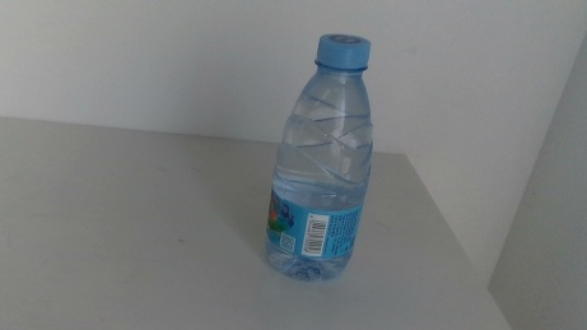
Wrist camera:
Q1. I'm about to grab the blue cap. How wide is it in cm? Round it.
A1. Approximately 2 centimetres

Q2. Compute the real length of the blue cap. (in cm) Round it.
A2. Approximately 3 centimetres

